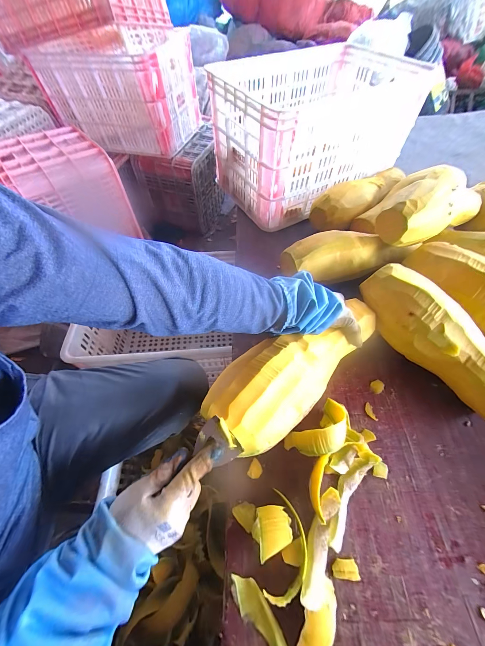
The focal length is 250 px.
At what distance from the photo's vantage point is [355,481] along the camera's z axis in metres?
0.378

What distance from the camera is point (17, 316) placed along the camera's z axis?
201 millimetres

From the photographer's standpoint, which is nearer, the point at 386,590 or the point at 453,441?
the point at 386,590

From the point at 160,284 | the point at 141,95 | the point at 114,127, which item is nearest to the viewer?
the point at 160,284

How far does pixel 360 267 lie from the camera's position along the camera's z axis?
53.4cm

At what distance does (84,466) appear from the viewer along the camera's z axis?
0.352 m

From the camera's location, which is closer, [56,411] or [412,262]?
[56,411]

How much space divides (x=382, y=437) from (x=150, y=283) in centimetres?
43.6

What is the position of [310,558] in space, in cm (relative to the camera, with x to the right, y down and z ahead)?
(9.1, 31.3, 32.7)

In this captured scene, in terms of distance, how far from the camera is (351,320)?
409mm

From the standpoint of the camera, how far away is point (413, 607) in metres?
0.306

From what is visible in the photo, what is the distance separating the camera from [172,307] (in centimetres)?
27.1

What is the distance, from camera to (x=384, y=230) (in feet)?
1.626

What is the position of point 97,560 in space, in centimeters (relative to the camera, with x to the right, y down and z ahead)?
(-14.2, 23.2, 24.0)

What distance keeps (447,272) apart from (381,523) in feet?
1.464

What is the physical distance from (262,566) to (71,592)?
0.738 feet

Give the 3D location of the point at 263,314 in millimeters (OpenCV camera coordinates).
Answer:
(30, -13, 349)

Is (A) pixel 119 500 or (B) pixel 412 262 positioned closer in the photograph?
(A) pixel 119 500

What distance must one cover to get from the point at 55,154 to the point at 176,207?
51.2cm

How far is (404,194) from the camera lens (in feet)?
1.560

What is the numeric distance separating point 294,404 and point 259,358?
0.080m

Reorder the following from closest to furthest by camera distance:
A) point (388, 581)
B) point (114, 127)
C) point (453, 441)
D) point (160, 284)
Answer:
point (160, 284) < point (388, 581) < point (453, 441) < point (114, 127)

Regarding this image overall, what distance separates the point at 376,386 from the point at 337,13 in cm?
236.1
